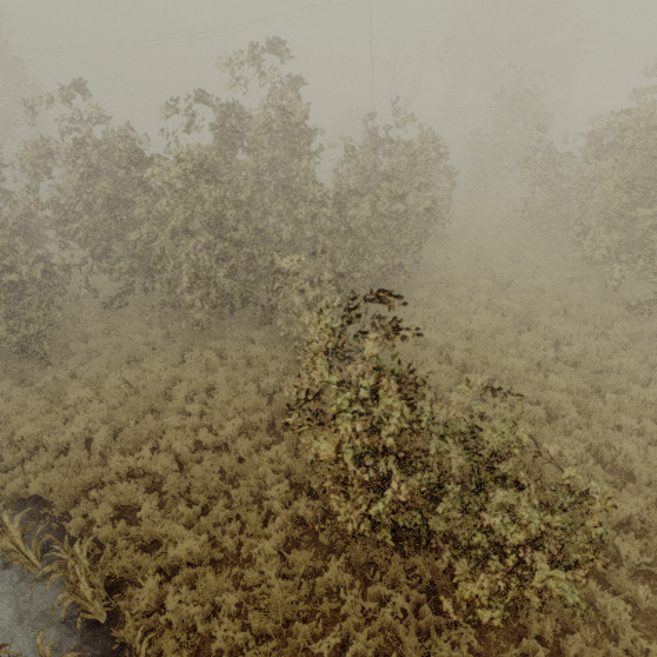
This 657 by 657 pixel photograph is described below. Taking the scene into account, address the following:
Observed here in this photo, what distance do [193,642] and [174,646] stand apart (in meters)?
0.30

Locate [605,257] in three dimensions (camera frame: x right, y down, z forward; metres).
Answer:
(7.72, -1.98, 12.38)

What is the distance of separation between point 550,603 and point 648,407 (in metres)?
5.45

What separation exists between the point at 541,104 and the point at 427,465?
24.3 m

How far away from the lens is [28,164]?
12.9m

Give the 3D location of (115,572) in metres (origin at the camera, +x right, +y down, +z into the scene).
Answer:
(-3.42, 3.90, 7.02)

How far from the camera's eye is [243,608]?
22.4 ft

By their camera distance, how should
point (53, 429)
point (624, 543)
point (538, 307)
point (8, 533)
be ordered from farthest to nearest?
point (538, 307) > point (53, 429) > point (8, 533) > point (624, 543)

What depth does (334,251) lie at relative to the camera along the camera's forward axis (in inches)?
543

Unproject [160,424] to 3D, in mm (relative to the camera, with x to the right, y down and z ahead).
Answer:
(-3912, 2237, 10254)

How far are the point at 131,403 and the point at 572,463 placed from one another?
9869 millimetres

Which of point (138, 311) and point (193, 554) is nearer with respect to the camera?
point (193, 554)

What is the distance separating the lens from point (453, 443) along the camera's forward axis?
601 centimetres

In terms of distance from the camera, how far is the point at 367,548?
708 centimetres

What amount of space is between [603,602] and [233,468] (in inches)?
252

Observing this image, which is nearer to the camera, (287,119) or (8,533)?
(8,533)

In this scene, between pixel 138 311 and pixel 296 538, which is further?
pixel 138 311

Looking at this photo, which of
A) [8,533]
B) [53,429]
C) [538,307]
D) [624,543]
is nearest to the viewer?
[624,543]

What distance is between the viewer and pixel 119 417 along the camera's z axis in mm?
10555

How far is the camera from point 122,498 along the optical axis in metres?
8.59

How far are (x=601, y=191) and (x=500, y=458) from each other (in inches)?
461

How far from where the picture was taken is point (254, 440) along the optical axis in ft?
31.6
